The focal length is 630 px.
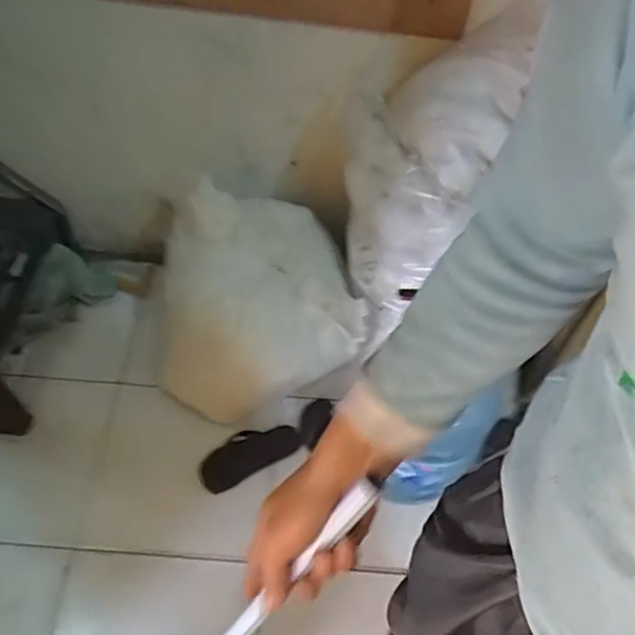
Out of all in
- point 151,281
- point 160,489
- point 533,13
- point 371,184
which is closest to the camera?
point 533,13

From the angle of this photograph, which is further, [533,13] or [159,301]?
[159,301]

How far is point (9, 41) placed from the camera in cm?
113.2

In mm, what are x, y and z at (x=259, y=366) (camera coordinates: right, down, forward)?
(-117, 99, 1267)

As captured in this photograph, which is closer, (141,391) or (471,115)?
(471,115)

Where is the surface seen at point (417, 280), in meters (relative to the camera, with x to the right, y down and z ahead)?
(0.193, -0.072, 1.215)

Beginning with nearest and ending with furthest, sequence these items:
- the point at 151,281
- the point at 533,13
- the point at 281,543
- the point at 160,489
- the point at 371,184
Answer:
the point at 281,543
the point at 533,13
the point at 371,184
the point at 160,489
the point at 151,281

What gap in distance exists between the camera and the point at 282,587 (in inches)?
19.35

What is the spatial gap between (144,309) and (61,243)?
0.248m

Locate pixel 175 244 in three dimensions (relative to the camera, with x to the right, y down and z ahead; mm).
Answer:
(-288, -149, 1272)

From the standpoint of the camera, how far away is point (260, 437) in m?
1.386

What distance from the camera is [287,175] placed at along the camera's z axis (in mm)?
1419

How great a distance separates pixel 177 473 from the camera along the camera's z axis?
1.358 meters

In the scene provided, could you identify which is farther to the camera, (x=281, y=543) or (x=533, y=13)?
(x=533, y=13)

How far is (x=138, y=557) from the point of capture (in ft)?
4.084

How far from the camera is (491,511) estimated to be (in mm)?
544

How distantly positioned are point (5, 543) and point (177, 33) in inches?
40.02

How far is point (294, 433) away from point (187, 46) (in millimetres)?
810

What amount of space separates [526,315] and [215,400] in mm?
1020

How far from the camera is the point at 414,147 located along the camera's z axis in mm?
1084

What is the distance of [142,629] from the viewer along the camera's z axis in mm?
1178

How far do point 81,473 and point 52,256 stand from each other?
1.645ft

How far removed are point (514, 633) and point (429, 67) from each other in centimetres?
99.9
